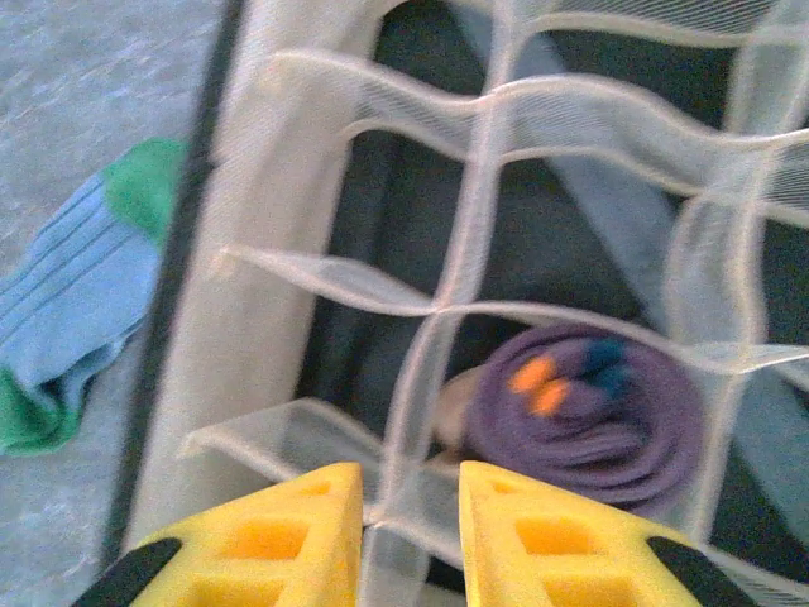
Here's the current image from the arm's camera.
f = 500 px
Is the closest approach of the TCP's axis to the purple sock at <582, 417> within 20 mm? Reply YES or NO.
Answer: NO
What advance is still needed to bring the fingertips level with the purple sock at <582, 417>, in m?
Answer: 0.036 m
